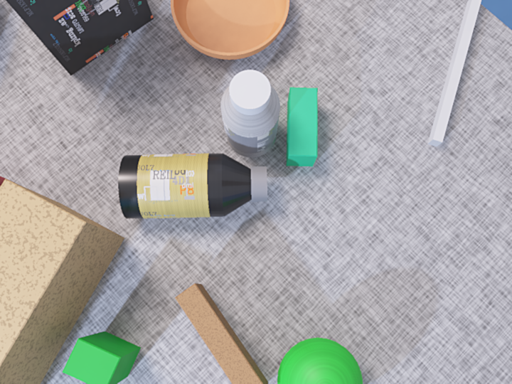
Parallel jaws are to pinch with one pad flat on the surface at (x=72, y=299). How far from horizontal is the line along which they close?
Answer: around 0 deg
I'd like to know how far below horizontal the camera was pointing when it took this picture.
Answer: around 79 deg
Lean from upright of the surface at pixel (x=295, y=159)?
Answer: around 0 deg
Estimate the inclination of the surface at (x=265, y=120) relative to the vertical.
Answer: around 27 deg
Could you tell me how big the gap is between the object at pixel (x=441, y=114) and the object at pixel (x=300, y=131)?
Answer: around 106 millimetres
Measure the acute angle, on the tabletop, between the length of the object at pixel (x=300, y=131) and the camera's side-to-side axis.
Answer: around 88 deg
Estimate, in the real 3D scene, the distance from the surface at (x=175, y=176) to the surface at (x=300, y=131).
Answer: around 112 millimetres
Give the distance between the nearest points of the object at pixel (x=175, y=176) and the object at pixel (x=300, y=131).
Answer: around 20 millimetres
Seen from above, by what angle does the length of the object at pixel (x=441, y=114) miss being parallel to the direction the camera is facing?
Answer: around 19 deg
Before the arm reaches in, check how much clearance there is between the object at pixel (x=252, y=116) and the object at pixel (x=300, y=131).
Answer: around 9 millimetres
